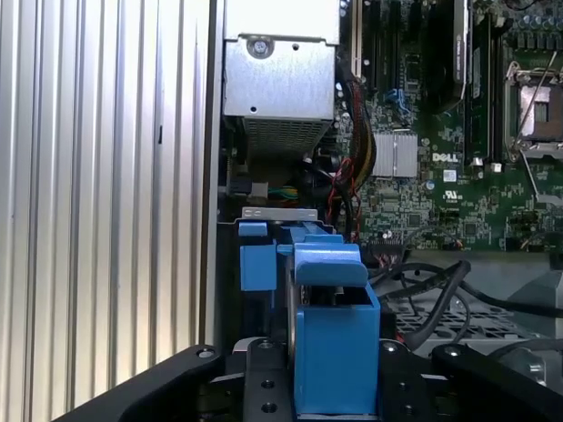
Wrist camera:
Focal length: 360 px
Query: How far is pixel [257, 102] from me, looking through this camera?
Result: approximately 203 mm
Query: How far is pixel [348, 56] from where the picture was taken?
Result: approximately 346 mm
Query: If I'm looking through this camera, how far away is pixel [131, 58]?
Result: approximately 361 mm
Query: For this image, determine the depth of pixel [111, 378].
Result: approximately 348 mm
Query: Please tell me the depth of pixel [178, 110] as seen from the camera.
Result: approximately 364 mm
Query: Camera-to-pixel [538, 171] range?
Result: approximately 366 mm
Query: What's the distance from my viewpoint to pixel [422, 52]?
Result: approximately 357 mm
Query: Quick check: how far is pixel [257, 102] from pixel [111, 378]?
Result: approximately 309 mm
